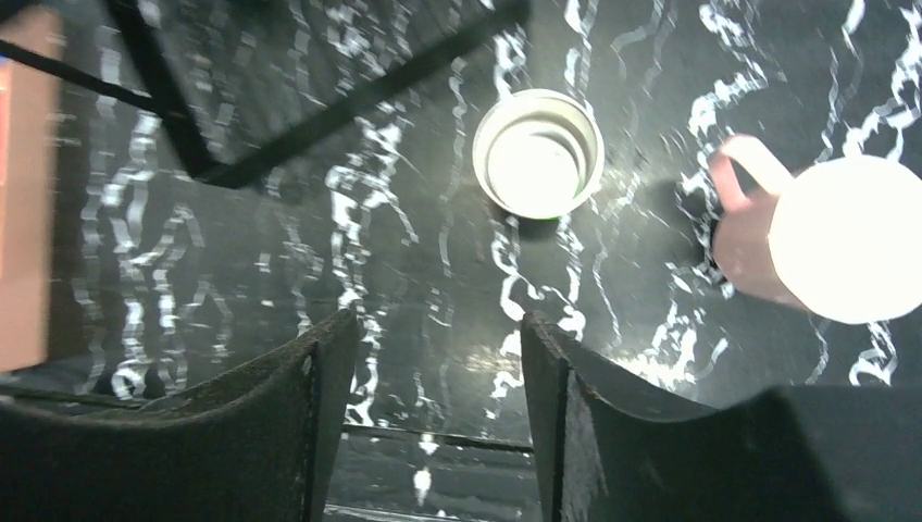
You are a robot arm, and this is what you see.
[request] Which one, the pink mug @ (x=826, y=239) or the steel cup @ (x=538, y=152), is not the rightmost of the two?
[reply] The steel cup
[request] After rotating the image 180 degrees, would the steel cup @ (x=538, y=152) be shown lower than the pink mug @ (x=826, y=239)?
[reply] Yes
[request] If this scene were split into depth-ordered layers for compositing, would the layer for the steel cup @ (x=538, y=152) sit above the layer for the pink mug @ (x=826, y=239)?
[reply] No
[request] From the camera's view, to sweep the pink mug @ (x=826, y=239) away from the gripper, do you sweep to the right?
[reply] Yes
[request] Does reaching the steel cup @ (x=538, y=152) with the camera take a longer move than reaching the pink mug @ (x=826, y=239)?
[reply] Yes
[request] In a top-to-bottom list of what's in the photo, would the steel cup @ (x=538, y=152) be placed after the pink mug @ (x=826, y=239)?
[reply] No
